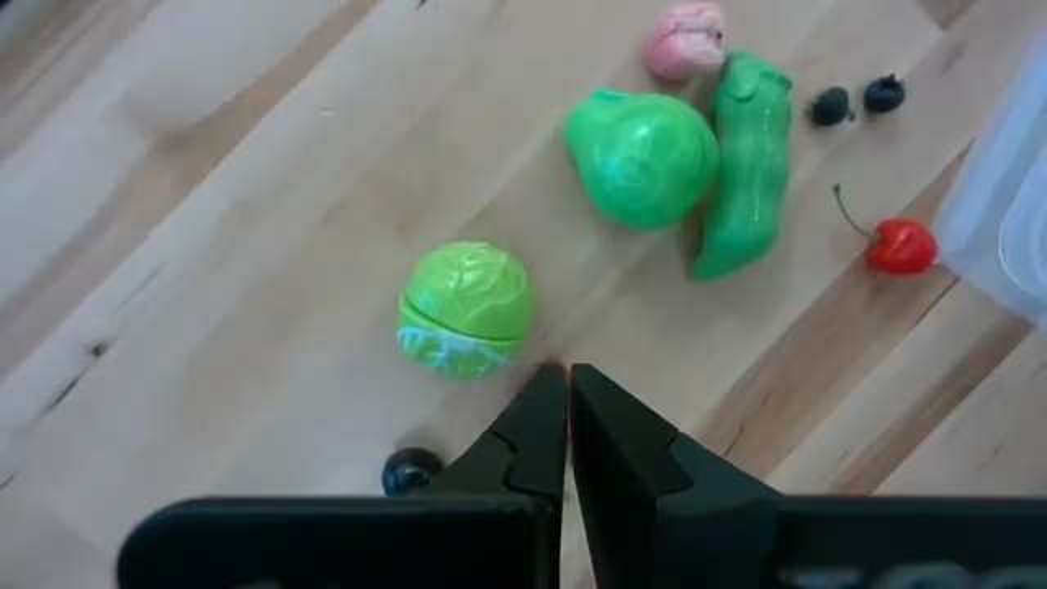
1. Is less or more of the green pod found on the photo's left half than on its right half?
Less.
2. Tap the green pod on its side nearest the green cabbage. Does it scoot left or right as the camera sees it?
Right.
3. In this frame rotated by 180 degrees, is the green cabbage to the left or right of the red cherry at pixel (x=900, y=246)?
Right.
4. Splitting the image down the middle and listing items per half, on which half's list, left or right, does the red cherry at pixel (x=900, y=246) appear?
Right.
5. If you convert top-origin pixel y to y-up coordinates using y' = height - y, which has the smaller y', the green cabbage or the green pod?
The green cabbage.
